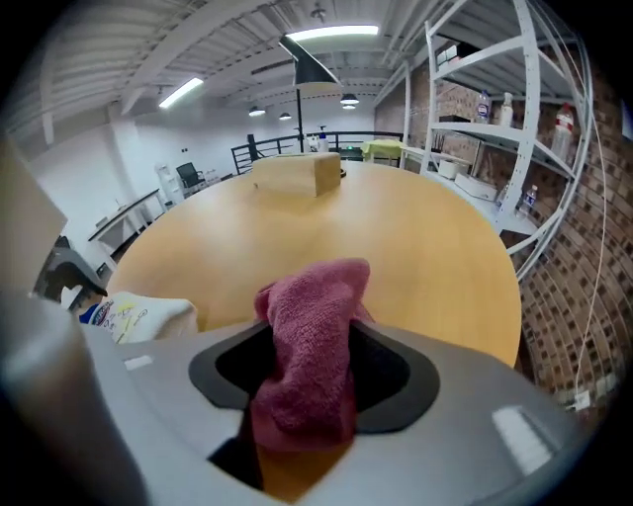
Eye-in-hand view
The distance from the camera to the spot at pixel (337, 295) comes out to 8.4 centimeters.
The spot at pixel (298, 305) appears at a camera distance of 7.9 centimeters.
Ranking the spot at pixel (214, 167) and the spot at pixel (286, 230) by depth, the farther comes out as the spot at pixel (214, 167).
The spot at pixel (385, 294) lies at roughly 13.3 centimeters from the camera.
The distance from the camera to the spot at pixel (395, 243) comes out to 18.6 centimeters.
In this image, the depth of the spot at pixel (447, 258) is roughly 15.3 centimeters.
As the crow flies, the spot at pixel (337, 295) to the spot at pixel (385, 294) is 7.5 centimeters.
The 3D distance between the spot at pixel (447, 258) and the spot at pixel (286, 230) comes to 23.2 centimeters.
